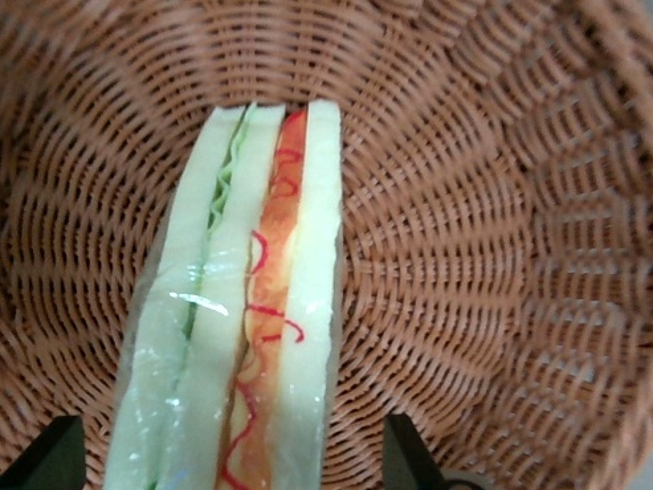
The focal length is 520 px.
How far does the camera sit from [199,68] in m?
0.195

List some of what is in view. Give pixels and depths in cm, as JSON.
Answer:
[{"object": "basket", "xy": [522, 200], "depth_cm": 20.8}]

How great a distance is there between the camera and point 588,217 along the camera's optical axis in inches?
7.49

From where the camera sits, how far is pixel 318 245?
0.485 feet

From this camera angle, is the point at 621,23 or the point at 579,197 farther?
the point at 579,197

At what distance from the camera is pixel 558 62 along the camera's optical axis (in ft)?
0.571

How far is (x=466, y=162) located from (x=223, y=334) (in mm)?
122

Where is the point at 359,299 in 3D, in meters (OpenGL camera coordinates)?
(0.013, -0.022, -0.209)

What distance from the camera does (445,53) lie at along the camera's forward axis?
198 millimetres

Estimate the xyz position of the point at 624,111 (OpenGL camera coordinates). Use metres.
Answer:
(0.093, 0.042, -0.167)

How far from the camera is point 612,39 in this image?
158 mm

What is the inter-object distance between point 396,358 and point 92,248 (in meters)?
0.133

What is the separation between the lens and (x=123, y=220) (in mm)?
203

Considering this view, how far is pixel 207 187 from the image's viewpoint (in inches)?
6.28

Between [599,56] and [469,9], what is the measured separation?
0.147 feet

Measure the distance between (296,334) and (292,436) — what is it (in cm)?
2.5

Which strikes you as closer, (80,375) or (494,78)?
(494,78)

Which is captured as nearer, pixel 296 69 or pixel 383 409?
pixel 296 69
